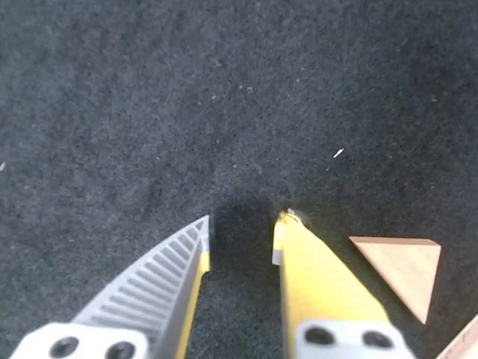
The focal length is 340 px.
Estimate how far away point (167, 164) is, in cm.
12.3
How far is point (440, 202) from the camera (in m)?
0.132
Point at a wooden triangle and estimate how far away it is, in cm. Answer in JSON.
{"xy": [400, 265], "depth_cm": 13.1}
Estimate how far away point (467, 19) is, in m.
0.118
